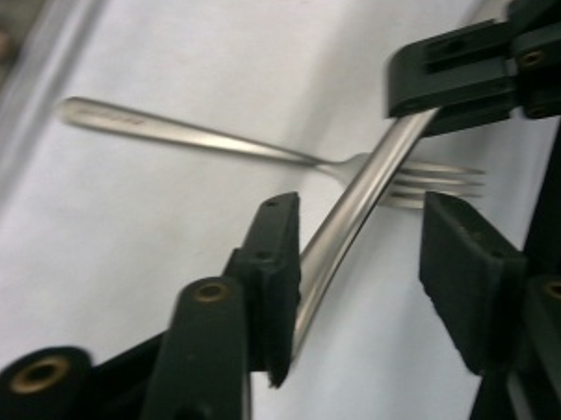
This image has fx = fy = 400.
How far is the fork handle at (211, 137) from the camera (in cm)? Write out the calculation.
True size ≈ 12.2 cm
Edge pixels: (59, 107), (320, 159)
Apparent size = √((320 - 59)² + (159 - 107)²) = 266 px
Distance from the camera = focal length · true size / apparent size = 400 · 12.2 / 266 = 18.3 cm
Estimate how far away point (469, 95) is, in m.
0.127
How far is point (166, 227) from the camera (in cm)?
18.3
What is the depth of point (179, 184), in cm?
18.6
